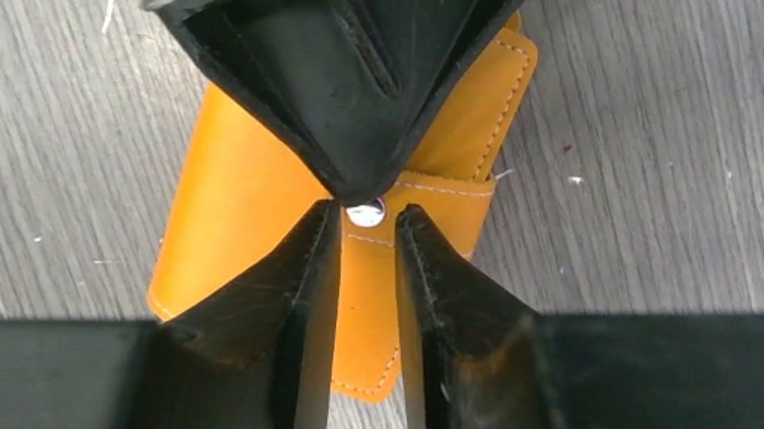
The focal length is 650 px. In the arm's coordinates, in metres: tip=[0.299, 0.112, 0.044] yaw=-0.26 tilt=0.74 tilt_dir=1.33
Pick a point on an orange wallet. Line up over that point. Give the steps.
Orange wallet: at (249, 189)
Going straight down, the gripper lands at: (367, 186)
Offset right in the picture ≈ -0.029 m
Offset up in the picture ≈ 0.004 m
Picture right, in the arm's axes = (cos(yaw), sin(yaw)) = (cos(-0.26), sin(-0.26)) = (0.966, -0.257)
Picture up, in the arm's axes = (-sin(yaw), cos(yaw)) = (0.257, 0.966)
Move = offset right * picture right + offset up * picture up = -0.029 * (0.966, -0.257) + 0.004 * (0.257, 0.966) = (-0.027, 0.011) m
Goal = tip + move = (0.299, 0.112) + (-0.027, 0.011) = (0.272, 0.123) m
Distance to move = sqrt((-0.027)^2 + 0.011^2) = 0.029 m
Lined up to begin with (within 0.02 m)? 0.029 >= 0.02, so no
